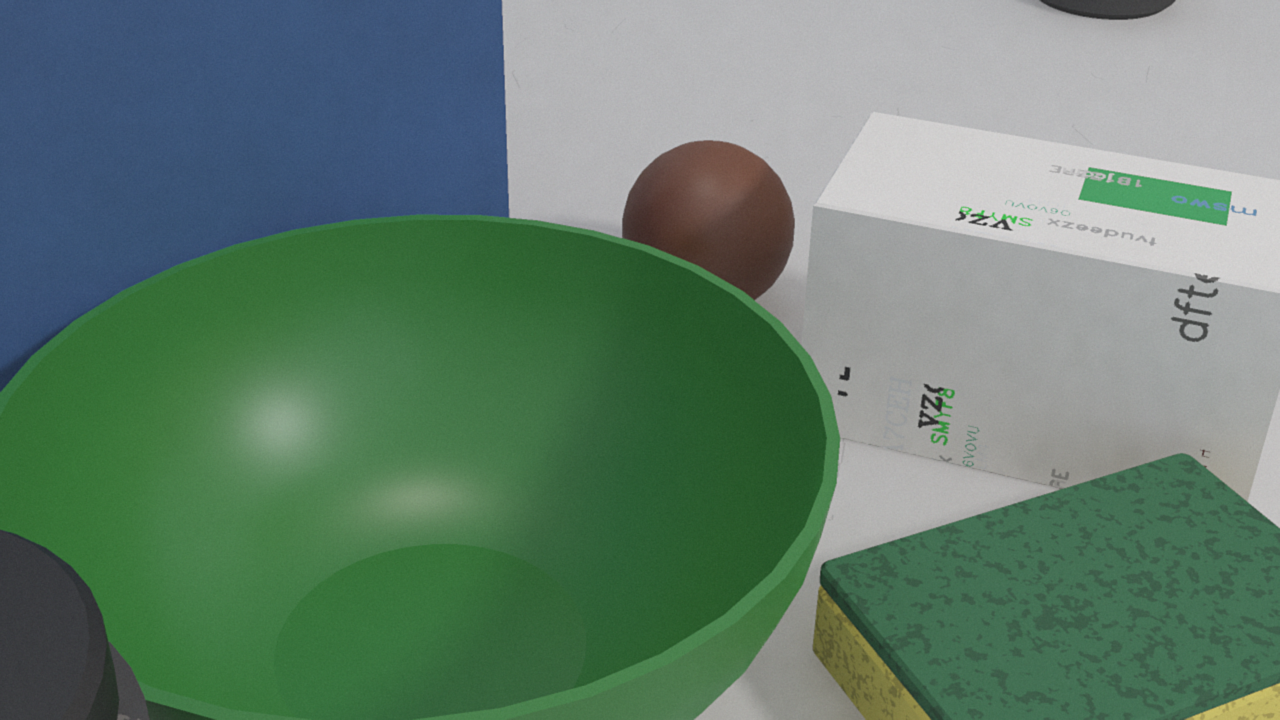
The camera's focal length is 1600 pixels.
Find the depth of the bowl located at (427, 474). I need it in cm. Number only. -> 43.9
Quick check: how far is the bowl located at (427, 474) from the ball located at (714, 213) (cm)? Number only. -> 12.6
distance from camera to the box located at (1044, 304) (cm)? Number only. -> 42.9
